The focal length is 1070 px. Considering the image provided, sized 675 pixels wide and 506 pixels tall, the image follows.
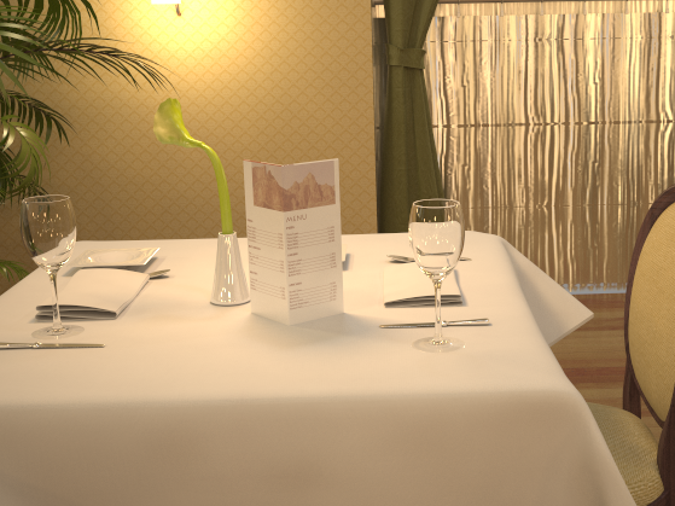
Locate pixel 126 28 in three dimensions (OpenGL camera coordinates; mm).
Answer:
(-873, 934, -4513)

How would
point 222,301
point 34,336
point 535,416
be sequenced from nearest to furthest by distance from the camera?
point 535,416 → point 34,336 → point 222,301

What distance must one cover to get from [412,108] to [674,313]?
2.81m

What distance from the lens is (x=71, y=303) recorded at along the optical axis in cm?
192

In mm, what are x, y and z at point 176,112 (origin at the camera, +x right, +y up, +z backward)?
(-289, 254, -1967)

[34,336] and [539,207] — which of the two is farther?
[539,207]

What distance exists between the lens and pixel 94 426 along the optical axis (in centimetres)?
151

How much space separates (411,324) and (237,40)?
2.93m

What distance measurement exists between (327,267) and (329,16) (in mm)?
2793

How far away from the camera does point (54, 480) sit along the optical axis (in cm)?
154

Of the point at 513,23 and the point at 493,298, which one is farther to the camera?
the point at 513,23

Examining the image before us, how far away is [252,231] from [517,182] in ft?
10.0

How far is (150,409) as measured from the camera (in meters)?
1.51

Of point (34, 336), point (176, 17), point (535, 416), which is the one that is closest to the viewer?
point (535, 416)

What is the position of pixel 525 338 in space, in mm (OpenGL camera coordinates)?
(303, -138, -1709)

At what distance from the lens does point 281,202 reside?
5.88 ft

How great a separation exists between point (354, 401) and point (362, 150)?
10.3 feet

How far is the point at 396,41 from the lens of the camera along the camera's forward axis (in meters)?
4.50

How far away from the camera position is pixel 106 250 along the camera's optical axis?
7.80 ft

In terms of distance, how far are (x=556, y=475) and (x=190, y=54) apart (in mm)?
3349

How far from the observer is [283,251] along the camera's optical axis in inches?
71.4

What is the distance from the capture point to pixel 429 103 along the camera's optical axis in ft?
15.5

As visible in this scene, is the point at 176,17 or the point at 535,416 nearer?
the point at 535,416
